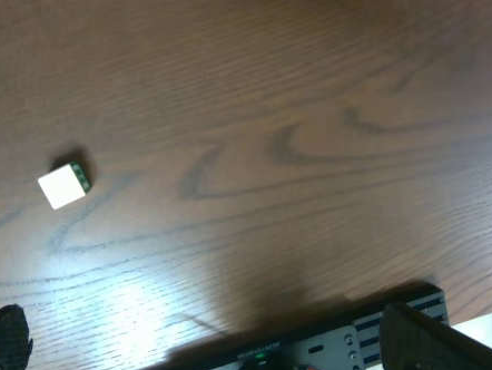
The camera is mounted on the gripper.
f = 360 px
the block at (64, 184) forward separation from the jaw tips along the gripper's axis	21.1 centimetres
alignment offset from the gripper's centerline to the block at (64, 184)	left: 11.5 centimetres / down: 4.5 centimetres
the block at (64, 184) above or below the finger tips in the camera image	above
